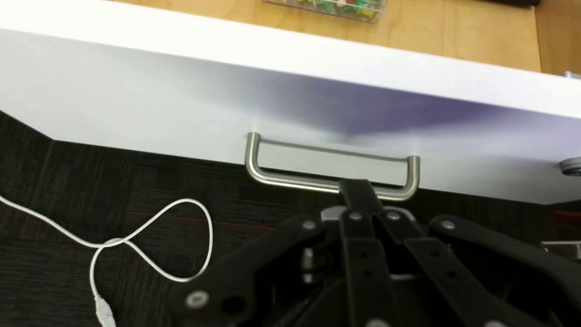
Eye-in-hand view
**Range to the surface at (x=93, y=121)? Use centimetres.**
Approximately 21cm

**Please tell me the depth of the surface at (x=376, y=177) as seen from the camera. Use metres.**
Approximately 0.26m

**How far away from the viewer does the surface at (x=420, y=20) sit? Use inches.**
Approximately 10in

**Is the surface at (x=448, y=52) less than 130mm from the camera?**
No

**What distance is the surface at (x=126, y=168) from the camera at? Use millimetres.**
Approximately 867mm

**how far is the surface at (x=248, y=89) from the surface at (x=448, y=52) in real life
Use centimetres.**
Approximately 19cm

